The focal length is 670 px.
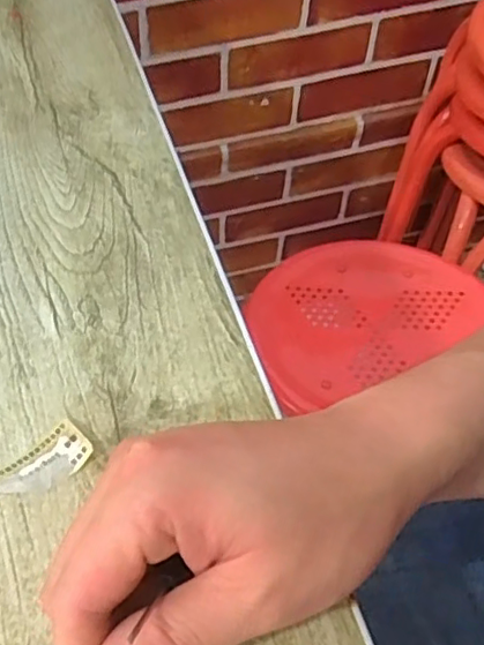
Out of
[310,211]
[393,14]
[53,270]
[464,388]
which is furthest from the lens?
[310,211]

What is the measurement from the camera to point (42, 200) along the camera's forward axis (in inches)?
16.35

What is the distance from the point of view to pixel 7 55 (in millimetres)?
527

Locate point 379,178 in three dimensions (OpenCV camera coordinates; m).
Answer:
(0.231, -0.240, 1.245)

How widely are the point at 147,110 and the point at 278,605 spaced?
368mm

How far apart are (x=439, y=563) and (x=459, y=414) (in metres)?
0.162

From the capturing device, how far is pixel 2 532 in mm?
266

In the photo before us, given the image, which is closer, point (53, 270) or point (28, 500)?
point (28, 500)

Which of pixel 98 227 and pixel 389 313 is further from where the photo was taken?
pixel 389 313

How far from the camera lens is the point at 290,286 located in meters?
0.811

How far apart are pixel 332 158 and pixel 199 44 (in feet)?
1.059

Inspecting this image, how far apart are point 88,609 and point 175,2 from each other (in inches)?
33.64

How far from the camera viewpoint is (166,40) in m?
0.936

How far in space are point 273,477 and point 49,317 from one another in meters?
0.189

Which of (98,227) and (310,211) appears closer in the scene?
(98,227)

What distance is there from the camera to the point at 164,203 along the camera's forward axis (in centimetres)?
41.3

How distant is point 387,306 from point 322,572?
2.015 feet

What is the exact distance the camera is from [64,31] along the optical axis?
0.551 metres

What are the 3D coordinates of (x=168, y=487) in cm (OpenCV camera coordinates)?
(-2.2, 4.9, 19.4)

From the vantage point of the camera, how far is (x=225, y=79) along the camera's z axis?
100.8 centimetres

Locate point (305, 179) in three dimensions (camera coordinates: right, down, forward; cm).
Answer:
(10.1, -23.3, 119.4)

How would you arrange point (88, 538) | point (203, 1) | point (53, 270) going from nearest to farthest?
point (88, 538) → point (53, 270) → point (203, 1)

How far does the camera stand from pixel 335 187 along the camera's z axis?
1.228 m
